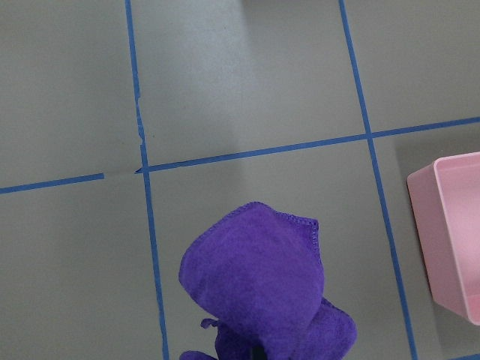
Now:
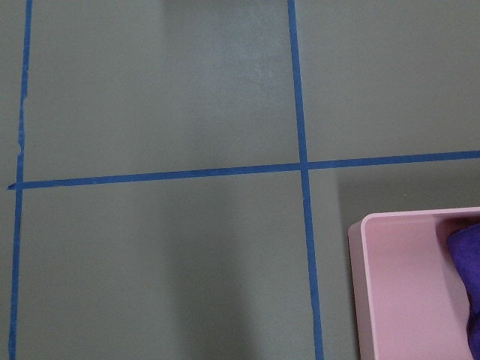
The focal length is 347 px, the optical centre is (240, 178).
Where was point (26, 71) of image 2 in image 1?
[136, 76]
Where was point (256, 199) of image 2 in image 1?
[337, 163]
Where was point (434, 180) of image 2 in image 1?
[460, 139]
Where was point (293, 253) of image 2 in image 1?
[369, 200]
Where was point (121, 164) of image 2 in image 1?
[229, 145]
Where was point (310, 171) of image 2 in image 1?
[373, 139]
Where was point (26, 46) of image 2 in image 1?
[132, 55]
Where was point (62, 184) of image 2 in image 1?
[182, 165]
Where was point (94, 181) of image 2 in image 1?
[209, 160]
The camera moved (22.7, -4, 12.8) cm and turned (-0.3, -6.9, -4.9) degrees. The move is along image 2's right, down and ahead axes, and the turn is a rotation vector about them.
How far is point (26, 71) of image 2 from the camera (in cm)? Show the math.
Match in image 1: (136, 76)
Lens distortion: small
With the camera's turn undone = (136, 76) rotated by (0.3, 6.9, 4.9) degrees = (189, 70)
Parallax in x = 189 - 26 = 163 px
Pixels from centre = 189 - 240 = -51 px
Depth = (focal length * move right - pixels from centre * move ahead) / parallax = (347 * 22.7 - (-51) * 12.8) / 163 = (7876.9 - (-652.8)) / 163 = 8529.7 / 163 = 52.3 cm
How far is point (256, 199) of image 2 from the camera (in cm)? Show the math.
Match in image 1: (337, 163)
Lens distortion: small
With the camera's turn undone = (337, 163) rotated by (0.3, 6.9, 4.9) degrees = (385, 171)
Parallax in x = 385 - 256 = 129 px
Pixels from centre = 385 - 240 = 145 px
Depth = (focal length * move right - pixels from centre * move ahead) / parallax = (347 * 22.7 - 145 * 12.8) / 129 = (7876.9 - 1856) / 129 = 6020.9 / 129 = 46.7 cm
